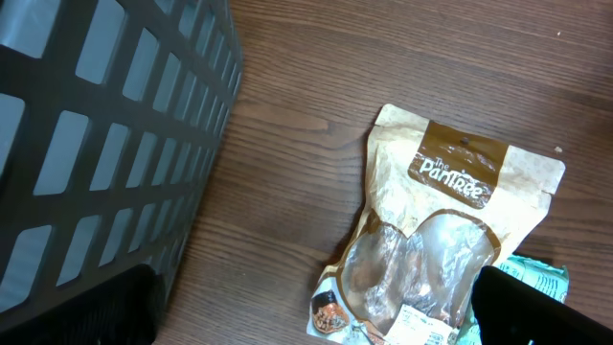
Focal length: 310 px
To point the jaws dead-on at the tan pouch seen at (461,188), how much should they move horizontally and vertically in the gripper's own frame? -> Right by 5.3 inches / down by 2.3 inches.
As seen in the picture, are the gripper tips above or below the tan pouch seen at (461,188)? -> Below.
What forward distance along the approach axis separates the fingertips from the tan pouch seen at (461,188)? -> 6.7 inches.
